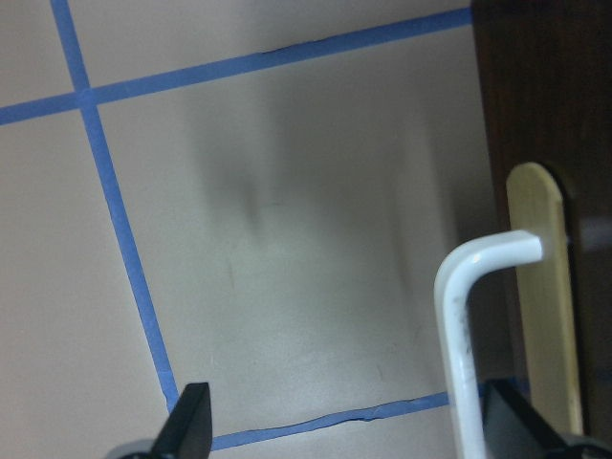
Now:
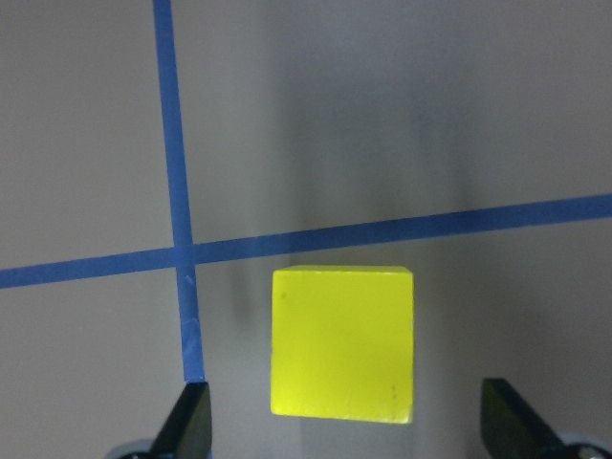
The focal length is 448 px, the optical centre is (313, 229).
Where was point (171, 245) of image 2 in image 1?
out of view
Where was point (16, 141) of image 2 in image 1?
out of view
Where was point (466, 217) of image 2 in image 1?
out of view
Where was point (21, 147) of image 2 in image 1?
out of view
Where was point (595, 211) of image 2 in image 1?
[24, 110]
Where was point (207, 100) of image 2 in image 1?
out of view
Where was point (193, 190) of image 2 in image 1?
out of view
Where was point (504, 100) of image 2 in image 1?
out of view
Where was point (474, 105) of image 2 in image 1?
out of view
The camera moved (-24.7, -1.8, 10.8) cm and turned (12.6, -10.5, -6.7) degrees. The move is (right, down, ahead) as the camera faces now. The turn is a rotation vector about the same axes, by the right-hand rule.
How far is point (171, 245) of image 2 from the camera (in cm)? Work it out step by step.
Same point in image 1: out of view, so can't triangulate
Depth ≈ 23.7 cm
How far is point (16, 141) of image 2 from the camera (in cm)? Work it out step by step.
Same point in image 1: out of view, so can't triangulate
Depth ≈ 25.2 cm
